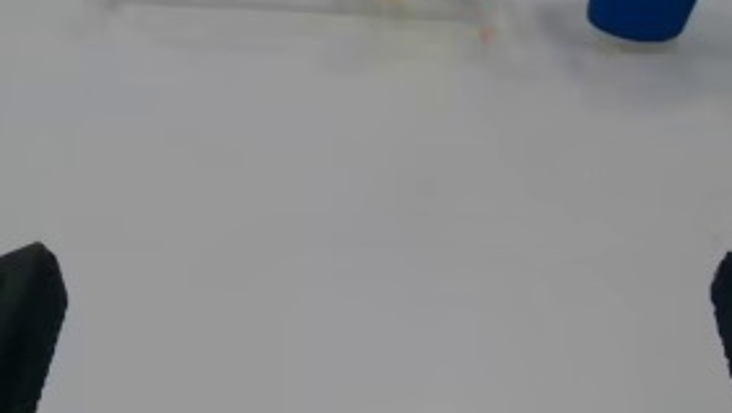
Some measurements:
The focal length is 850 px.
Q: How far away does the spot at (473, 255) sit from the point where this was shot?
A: about 0.359 m
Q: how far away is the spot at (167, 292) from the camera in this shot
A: about 0.326 m
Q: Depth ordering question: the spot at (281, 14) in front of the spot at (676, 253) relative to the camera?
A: nope
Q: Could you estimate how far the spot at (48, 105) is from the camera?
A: about 0.432 m
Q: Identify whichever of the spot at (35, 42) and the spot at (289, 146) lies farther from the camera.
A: the spot at (35, 42)
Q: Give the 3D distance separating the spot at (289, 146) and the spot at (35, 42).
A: about 0.176 m
